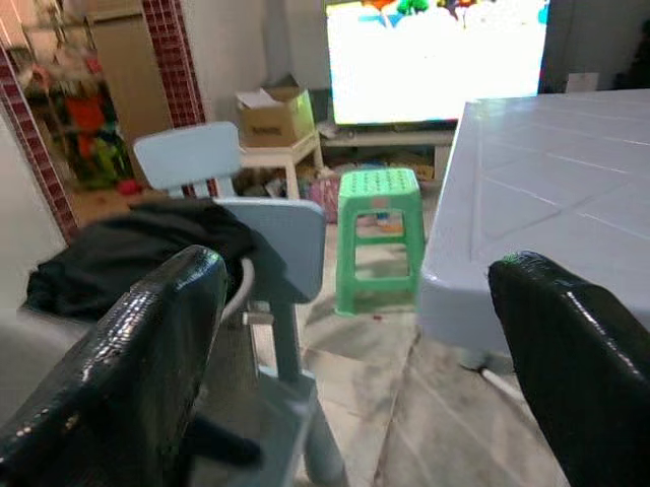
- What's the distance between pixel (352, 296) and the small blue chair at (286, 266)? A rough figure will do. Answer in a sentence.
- That's roughly 73cm.
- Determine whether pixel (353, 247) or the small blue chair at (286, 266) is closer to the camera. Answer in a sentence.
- Pretty sure it's the small blue chair at (286, 266).
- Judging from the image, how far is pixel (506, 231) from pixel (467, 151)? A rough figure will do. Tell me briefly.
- About 24cm.
